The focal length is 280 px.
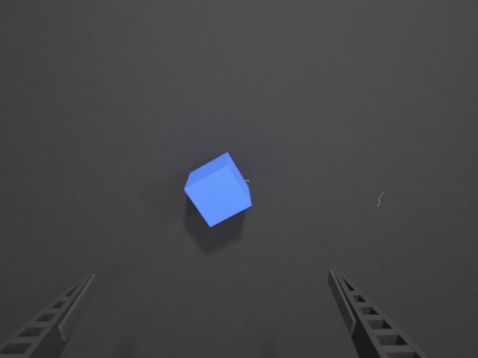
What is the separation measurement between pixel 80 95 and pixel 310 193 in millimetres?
165

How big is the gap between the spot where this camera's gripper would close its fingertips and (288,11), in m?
0.151

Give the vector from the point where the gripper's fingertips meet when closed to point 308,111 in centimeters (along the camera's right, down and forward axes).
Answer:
(5.6, -8.7, 6.2)

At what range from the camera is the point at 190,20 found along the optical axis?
0.163 meters

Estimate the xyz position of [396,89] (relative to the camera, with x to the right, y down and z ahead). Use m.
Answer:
(0.101, -0.058, 0.181)

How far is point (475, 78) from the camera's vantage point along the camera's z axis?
0.591 feet

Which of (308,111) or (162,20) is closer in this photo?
(162,20)

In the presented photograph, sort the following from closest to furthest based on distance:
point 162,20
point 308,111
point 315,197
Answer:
point 162,20 → point 308,111 → point 315,197

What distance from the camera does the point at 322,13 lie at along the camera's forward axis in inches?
6.46

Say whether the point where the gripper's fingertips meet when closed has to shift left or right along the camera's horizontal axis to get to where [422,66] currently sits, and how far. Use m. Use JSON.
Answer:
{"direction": "right", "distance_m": 0.126}

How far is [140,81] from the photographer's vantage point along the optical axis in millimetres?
173

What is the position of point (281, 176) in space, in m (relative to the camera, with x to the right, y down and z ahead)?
(0.030, -0.002, 0.199)

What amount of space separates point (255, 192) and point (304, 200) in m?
0.037

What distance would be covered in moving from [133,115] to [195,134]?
4.1cm

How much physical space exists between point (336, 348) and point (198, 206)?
0.201m

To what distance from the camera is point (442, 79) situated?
18.0 centimetres

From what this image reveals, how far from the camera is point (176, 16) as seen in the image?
16.2cm

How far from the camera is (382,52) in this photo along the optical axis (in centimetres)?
17.3

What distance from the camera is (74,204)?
20.1 centimetres

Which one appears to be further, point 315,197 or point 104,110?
point 315,197

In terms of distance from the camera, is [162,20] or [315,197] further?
[315,197]

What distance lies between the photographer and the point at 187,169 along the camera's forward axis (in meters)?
0.194

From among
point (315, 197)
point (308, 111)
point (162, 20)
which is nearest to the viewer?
point (162, 20)

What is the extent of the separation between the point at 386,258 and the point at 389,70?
0.471 ft

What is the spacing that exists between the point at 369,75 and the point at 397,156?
60mm

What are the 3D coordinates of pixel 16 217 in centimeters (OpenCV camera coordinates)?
(-16.1, 2.8, 20.3)
